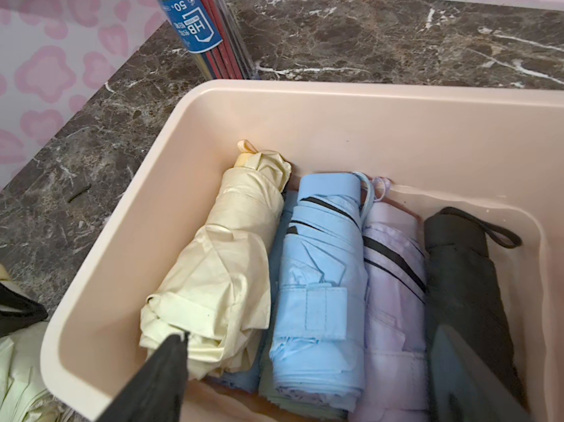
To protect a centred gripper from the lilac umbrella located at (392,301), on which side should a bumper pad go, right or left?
Right
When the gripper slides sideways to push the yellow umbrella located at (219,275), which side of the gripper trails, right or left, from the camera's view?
Right
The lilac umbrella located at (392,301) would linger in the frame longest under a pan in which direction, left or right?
Right
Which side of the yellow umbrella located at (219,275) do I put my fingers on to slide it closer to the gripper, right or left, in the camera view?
Left
